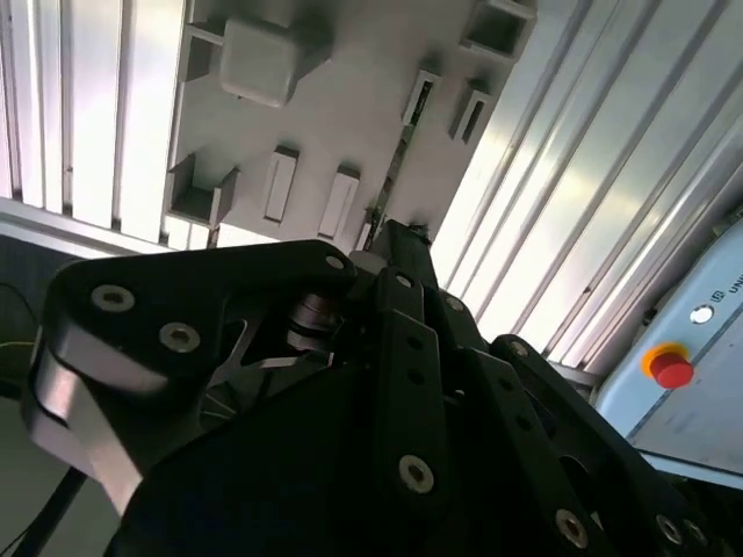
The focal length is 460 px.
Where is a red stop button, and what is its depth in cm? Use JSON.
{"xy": [671, 370], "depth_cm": 36.1}
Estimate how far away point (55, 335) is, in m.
0.069
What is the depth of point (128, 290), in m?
0.076
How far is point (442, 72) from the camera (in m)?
0.304
